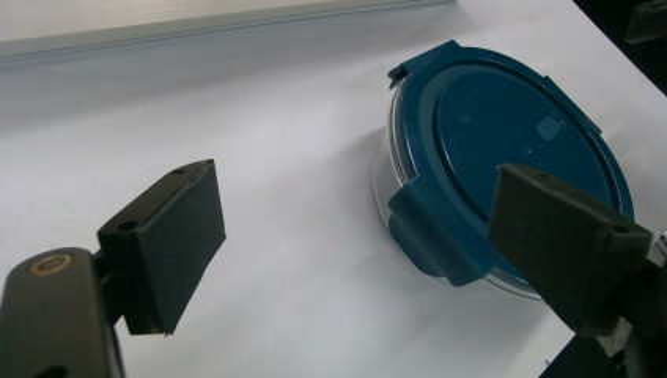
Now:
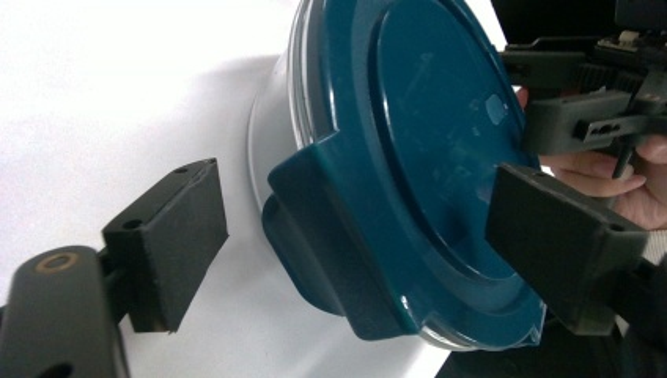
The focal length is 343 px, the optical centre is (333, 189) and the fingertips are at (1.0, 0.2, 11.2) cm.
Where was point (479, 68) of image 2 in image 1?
[529, 101]
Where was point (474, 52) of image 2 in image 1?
[525, 94]
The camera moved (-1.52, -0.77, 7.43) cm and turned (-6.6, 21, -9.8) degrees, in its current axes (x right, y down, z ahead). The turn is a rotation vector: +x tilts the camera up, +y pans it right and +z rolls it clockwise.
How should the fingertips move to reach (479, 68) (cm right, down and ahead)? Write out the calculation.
Same point in image 1: (529, 101)
Lens distortion: small
Without the rotation = (529, 101) rotated by (6.6, -21, 9.8) degrees = (403, 93)
Shift in x = 403 - 479 = -76 px
Pixels from centre = 403 - 333 = 70 px
Depth = (focal length * move right - pixels from centre * move ahead) / shift = (343 * (-1.52) - 70 * 7.43) / (-76) = (-521.36 - 520.1) / (-76) = -1041.46 / (-76) = 13.7 cm
Right of the camera = (x - centre x) * depth / focal length = (479 - 333) * 13.7 / 343 = 5.8 cm
Down from the camera = (y - centre y) * depth / focal length = (68 - 189) * 13.7 / 343 = -4.8 cm
Offset = (right, down, depth) - fingertips = (5.8, -4.8, 13.7) - (1.0, 0.2, 11.2) = (4.8, -5.0, 2.5) cm
Between the fingers? no
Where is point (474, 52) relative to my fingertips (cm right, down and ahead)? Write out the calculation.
Same point in image 1: (525, 94)
Lens distortion: small
Without the rotation = (525, 94) rotated by (6.6, -21, 9.8) degrees = (401, 86)
Shift in x = 401 - 474 = -73 px
Pixels from centre = 401 - 333 = 68 px
Depth = (focal length * move right - pixels from centre * move ahead) / shift = (343 * (-1.52) - 68 * 7.43) / (-73) = (-521.36 - 505.24) / (-73) = -1026.6 / (-73) = 14.1 cm
Right of the camera = (x - centre x) * depth / focal length = (474 - 333) * 14.1 / 343 = 5.8 cm
Down from the camera = (y - centre y) * depth / focal length = (52 - 189) * 14.1 / 343 = -5.6 cm
Offset = (right, down, depth) - fingertips = (5.8, -5.6, 14.1) - (1.0, 0.2, 11.2) = (4.8, -5.8, 2.9) cm
Between the fingers? no
